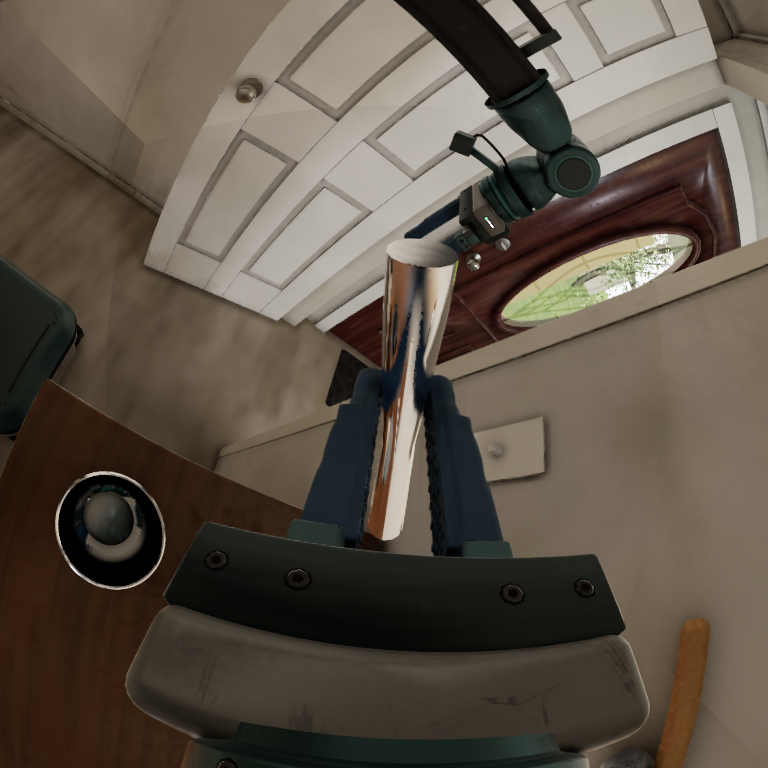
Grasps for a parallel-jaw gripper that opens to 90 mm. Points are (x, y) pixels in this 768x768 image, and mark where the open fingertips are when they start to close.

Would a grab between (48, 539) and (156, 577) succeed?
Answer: Yes

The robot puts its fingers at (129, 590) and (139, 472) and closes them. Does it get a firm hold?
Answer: Yes

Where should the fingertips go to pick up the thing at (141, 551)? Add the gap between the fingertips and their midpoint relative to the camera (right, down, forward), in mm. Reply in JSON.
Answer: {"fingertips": [[71, 571], [119, 463]], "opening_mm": 89, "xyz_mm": [-199, 91, 173]}

